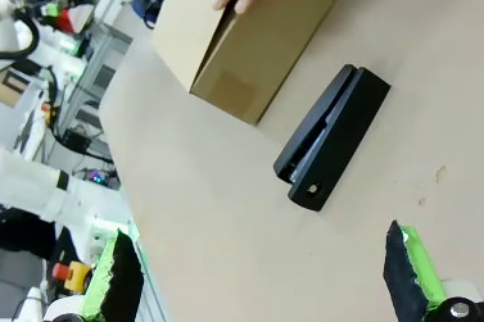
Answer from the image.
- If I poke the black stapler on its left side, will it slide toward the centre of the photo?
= no
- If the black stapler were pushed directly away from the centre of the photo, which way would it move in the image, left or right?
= right
